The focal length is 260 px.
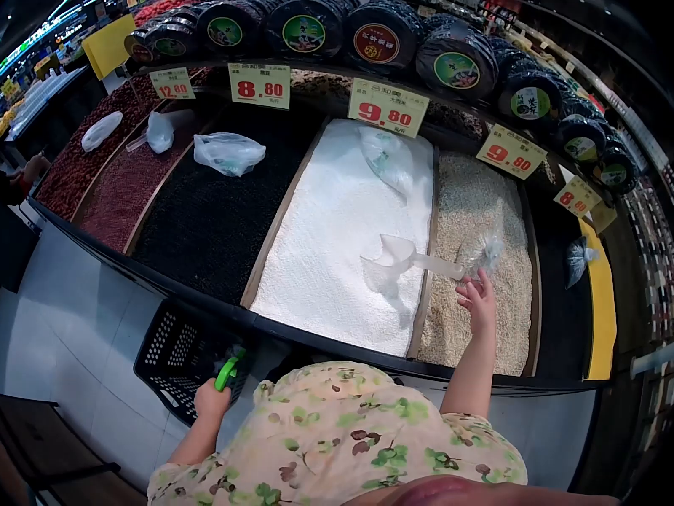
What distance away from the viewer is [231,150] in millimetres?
636

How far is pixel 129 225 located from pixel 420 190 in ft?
2.95

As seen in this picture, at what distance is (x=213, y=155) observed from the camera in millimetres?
641

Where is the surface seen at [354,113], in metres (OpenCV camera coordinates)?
(0.059, -0.418, 0.692)

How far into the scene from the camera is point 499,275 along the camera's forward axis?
656 mm

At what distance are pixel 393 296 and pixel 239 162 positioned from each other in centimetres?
53.0

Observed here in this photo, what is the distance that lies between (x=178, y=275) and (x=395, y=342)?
57.3cm

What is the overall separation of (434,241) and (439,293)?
5.40 inches

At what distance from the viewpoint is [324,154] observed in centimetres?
74.2

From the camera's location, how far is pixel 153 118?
0.70 m

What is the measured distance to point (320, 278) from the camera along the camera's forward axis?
584 mm

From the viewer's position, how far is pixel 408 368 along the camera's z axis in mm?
530

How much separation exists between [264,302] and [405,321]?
0.34 m

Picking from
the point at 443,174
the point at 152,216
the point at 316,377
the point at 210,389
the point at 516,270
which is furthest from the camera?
the point at 443,174

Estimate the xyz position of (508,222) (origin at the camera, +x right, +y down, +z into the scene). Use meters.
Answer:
(0.563, -0.096, 0.701)

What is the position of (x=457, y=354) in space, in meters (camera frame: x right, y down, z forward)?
(0.310, 0.257, 0.571)

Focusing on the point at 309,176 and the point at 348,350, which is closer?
the point at 348,350

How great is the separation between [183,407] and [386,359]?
745mm

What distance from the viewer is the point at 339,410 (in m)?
0.27

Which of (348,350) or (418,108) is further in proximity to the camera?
(418,108)

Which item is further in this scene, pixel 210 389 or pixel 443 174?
pixel 443 174

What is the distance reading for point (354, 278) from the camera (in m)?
0.60

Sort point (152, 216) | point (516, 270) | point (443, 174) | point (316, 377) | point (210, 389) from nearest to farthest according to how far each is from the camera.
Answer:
point (316, 377)
point (210, 389)
point (152, 216)
point (516, 270)
point (443, 174)
